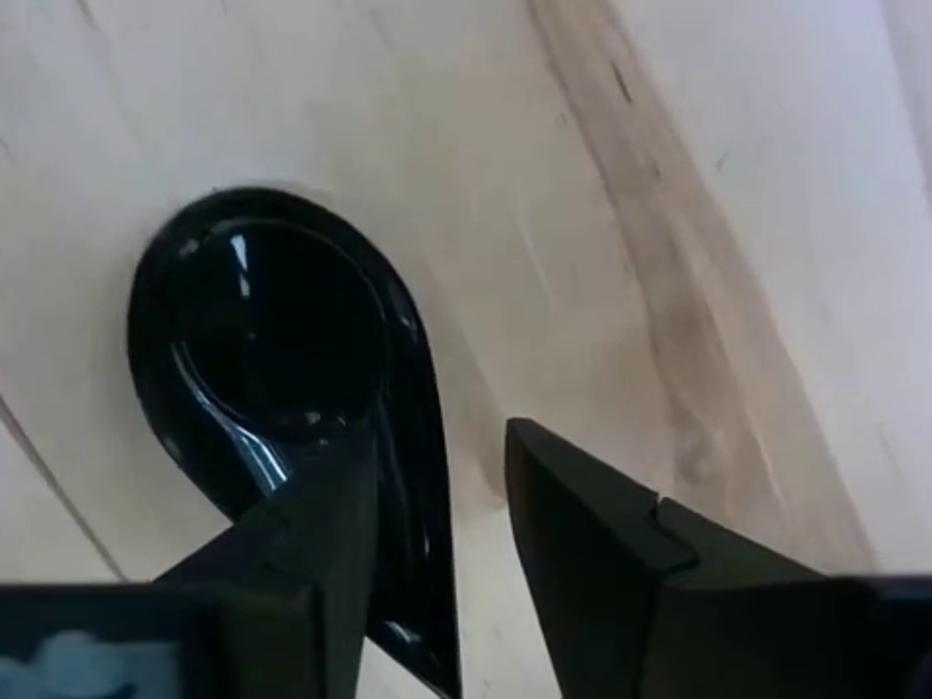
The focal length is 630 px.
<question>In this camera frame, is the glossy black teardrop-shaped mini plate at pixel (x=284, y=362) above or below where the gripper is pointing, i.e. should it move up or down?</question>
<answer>Up.</answer>
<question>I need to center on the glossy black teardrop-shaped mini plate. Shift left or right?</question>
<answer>Left.</answer>
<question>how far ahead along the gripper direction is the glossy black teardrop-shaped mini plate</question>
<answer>0.4 inches.</answer>
